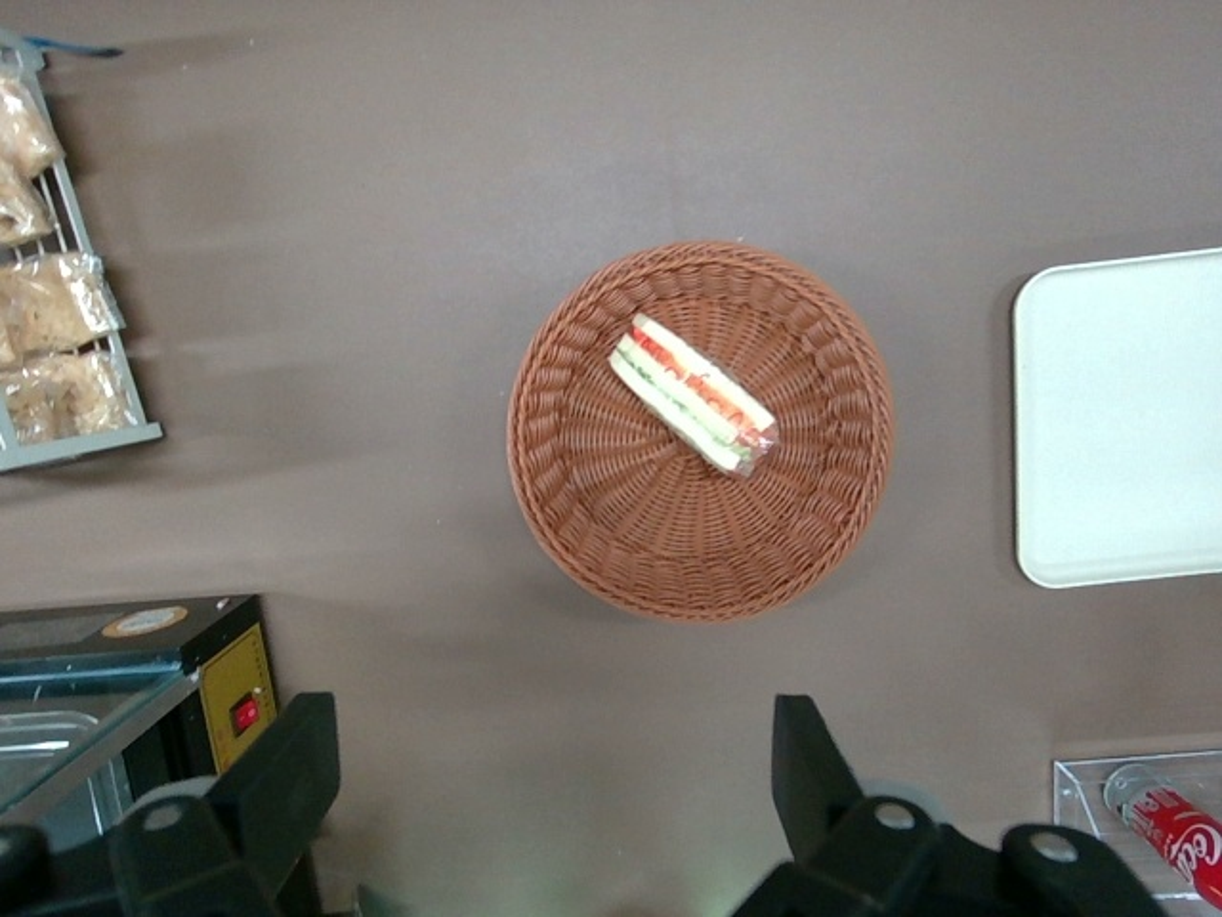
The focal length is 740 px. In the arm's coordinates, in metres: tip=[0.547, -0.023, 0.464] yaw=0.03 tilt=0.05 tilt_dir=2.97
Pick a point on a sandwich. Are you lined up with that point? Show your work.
Sandwich: pixel (692, 396)
Where the gripper would land: (622, 446)
Gap right in the picture: about 0.051 m
Gap up in the picture: about 0.045 m
Picture right, in the arm's axes = (cos(yaw), sin(yaw)) = (cos(0.03), sin(0.03)) = (1.000, 0.030)
Picture up, in the arm's axes = (-sin(yaw), cos(yaw)) = (-0.030, 1.000)
Move = gap right * picture right + gap up * picture up = 0.051 * (1.000, 0.030) + 0.045 * (-0.030, 1.000) = (0.050, 0.047) m
New position = tip + move = (0.547, -0.023) + (0.050, 0.047) = (0.597, 0.024) m
Length of the move = sqrt(0.050^2 + 0.047^2) = 0.069 m
Lined up (within 0.02 m)? 0.069 >= 0.02, so no
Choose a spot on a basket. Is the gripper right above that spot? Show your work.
Basket: pixel (575, 526)
Where the gripper would land: (622, 446)
Gap right in the picture: about -0.039 m
Gap up in the picture: about -0.064 m
Picture right, in the arm's axes = (cos(yaw), sin(yaw)) = (cos(0.03), sin(0.03)) = (1.000, 0.030)
Picture up, in the arm's axes = (-sin(yaw), cos(yaw)) = (-0.030, 1.000)
Move = gap right * picture right + gap up * picture up = -0.039 * (1.000, 0.030) + (-0.064) * (-0.030, 1.000) = (-0.037, -0.065) m
New position = tip + move = (0.547, -0.023) + (-0.037, -0.065) = (0.510, -0.088) m
Length of the move = sqrt((-0.037)^2 + (-0.065)^2) = 0.075 m
Lined up (within 0.02 m)? 0.075 >= 0.02, so no
